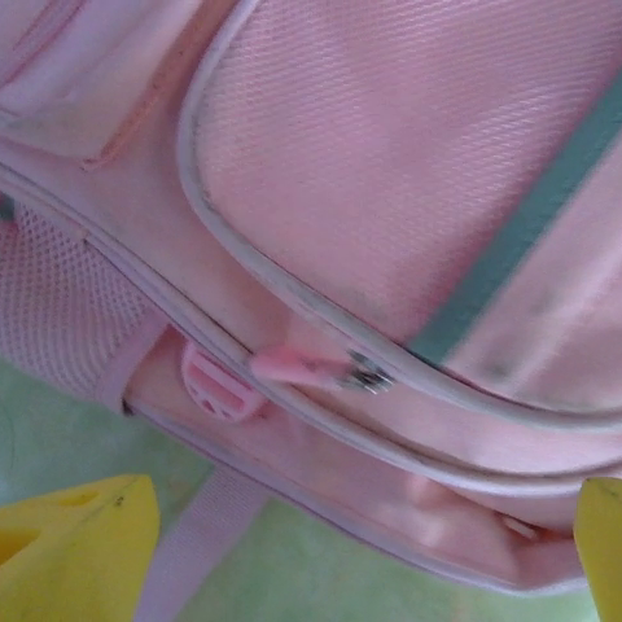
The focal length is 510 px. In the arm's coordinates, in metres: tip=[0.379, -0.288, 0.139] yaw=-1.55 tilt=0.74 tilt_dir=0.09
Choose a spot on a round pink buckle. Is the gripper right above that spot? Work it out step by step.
Round pink buckle: pixel (218, 386)
Spot straight below the gripper: (378, 456)
Offset right in the picture ≈ -0.056 m
Offset up in the picture ≈ 0.021 m
Picture right, in the arm's axes = (cos(yaw), sin(yaw)) = (cos(-1.55), sin(-1.55)) = (0.021, -1.000)
Picture up, in the arm's axes = (-sin(yaw), cos(yaw)) = (1.000, 0.021)
Move = offset right · picture right + offset up · picture up = -0.056 · (0.021, -1.000) + 0.021 · (1.000, 0.021) = (0.020, 0.056) m
New position = tip + move = (0.379, -0.288) + (0.020, 0.056) = (0.399, -0.232) m
Length of the move = √(0.020² + 0.056²) = 0.059 m
Lined up (within 0.02 m)? 0.059 ≥ 0.02, so no
